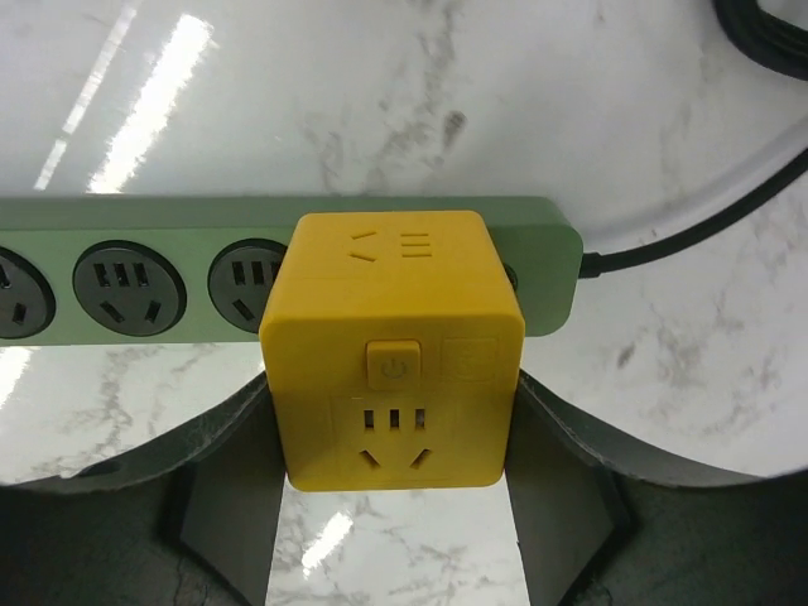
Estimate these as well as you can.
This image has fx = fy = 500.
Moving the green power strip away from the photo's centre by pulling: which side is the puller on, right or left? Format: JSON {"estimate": "left"}
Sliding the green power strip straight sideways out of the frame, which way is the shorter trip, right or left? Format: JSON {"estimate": "left"}
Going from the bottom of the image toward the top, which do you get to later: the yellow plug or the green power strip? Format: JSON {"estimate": "the green power strip"}
